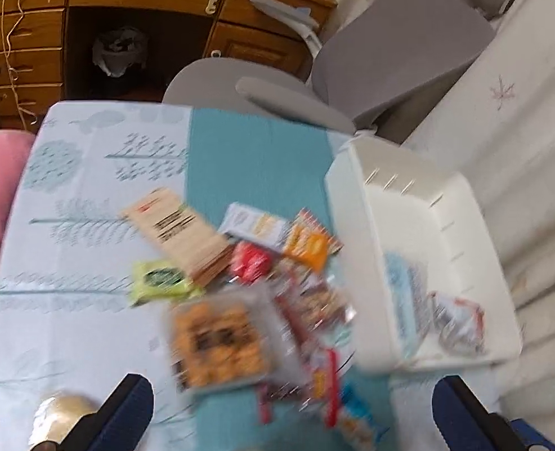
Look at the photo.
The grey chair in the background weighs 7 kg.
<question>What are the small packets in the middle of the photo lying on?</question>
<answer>A table with a patterned cover</answer>
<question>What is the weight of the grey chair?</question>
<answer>7 kg</answer>
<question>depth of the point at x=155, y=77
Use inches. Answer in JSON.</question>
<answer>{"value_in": 60.6}</answer>
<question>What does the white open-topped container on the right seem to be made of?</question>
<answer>It seems to be made of plastic.</answer>
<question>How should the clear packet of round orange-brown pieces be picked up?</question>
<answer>Gently, without crushing the contents</answer>
